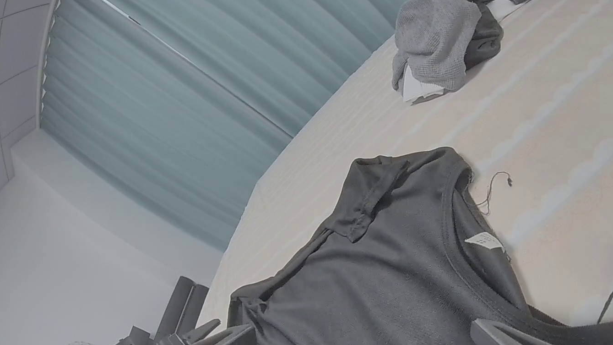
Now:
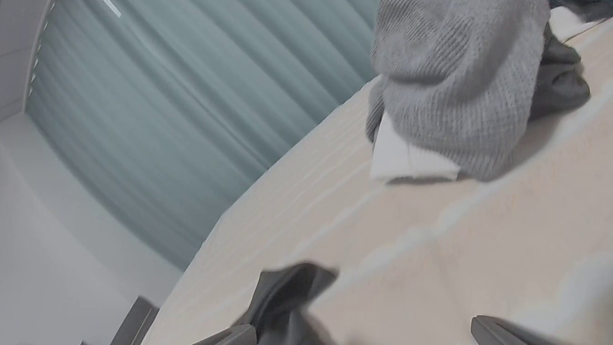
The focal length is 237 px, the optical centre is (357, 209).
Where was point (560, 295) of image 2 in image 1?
[475, 111]
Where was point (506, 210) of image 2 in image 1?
[461, 97]
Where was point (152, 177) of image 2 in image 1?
[182, 163]
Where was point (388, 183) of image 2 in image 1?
[413, 102]
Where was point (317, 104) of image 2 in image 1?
[329, 74]
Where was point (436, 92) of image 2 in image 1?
[430, 59]
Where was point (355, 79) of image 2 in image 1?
[360, 48]
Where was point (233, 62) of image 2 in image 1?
[248, 47]
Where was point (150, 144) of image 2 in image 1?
[177, 132]
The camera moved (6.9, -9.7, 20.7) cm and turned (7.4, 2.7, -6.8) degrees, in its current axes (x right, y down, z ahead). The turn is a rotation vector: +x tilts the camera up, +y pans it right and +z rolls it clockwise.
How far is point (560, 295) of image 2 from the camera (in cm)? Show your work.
In image 1: (475, 111)
Lens distortion: too large to triangulate
Depth by eye ≈ 6.5 cm
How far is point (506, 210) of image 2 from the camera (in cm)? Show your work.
In image 1: (461, 97)
Lens distortion: too large to triangulate
Depth by eye ≈ 10.6 cm
